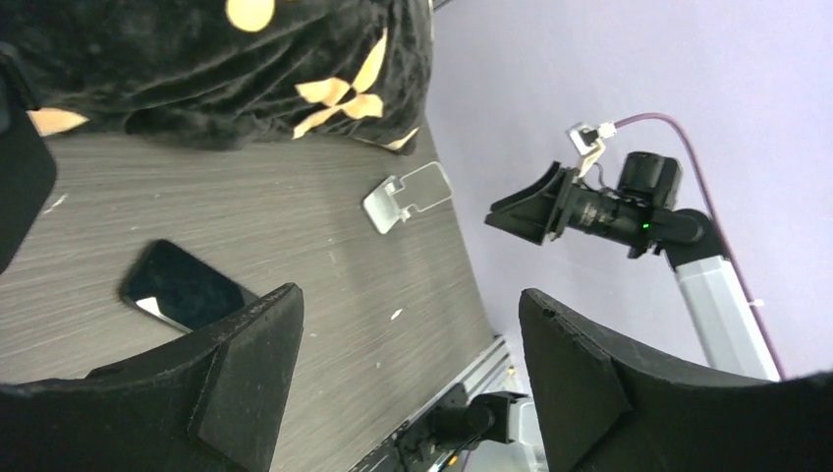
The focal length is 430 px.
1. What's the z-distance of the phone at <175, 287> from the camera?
41.8cm
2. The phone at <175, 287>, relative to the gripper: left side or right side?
left
